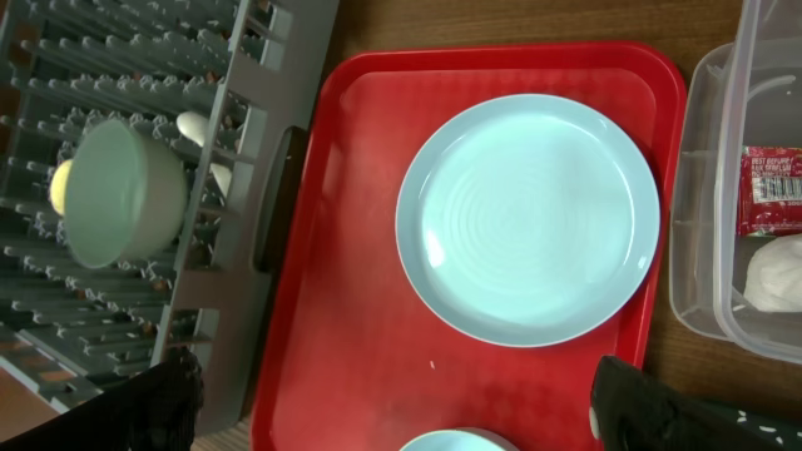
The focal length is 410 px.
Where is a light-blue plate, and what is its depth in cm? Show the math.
Location: (528, 212)
Opposite edges: (396, 220), (658, 220)
Span in the image = 658 − 396 = 262 px
Real span ≈ 18.5 cm
Depth = focal length × real span / span in the image = 410 × 18.5 / 262 = 29.0 cm
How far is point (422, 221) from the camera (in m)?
0.339
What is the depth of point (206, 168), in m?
0.329
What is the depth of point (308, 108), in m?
0.414
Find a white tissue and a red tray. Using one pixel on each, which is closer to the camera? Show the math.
White tissue: at (772, 293), depth ≈ 21.7 cm
Red tray: at (374, 377), depth ≈ 34.5 cm
Compare the depths: 21.7 < 34.5
Answer: white tissue
